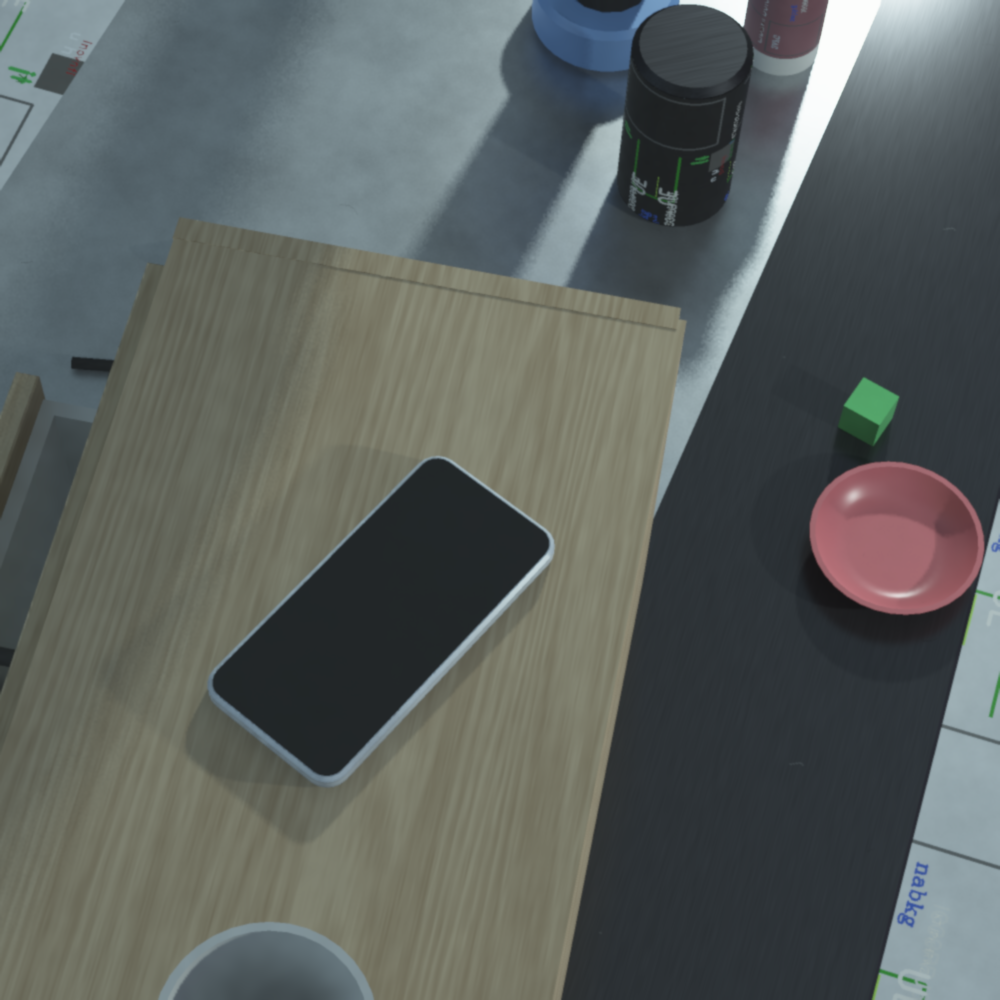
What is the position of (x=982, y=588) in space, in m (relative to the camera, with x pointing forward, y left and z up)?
(2.082, -0.424, -0.078)

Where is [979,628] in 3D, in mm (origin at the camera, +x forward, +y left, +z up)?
(2063, -417, -112)

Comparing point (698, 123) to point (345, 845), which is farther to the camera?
point (698, 123)

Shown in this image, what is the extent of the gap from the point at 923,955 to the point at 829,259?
76.8 cm

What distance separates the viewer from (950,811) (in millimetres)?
1977

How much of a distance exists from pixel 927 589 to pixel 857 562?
39 millimetres

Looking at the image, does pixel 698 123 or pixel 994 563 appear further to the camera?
pixel 994 563

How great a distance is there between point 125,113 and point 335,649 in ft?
1.824

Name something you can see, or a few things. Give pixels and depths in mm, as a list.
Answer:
- can [683,113]: 1271 mm
- bowl [896,538]: 1260 mm

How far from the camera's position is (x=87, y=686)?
37.05 inches

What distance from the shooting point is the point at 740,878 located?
1167 millimetres

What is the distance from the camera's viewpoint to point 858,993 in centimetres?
113.9

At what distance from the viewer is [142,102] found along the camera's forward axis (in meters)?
1.398

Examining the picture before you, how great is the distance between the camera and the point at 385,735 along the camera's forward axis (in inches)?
36.60

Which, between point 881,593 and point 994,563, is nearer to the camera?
point 881,593

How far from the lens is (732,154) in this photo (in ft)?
4.349

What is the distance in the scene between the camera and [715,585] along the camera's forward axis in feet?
4.094

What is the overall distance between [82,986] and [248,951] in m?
0.118
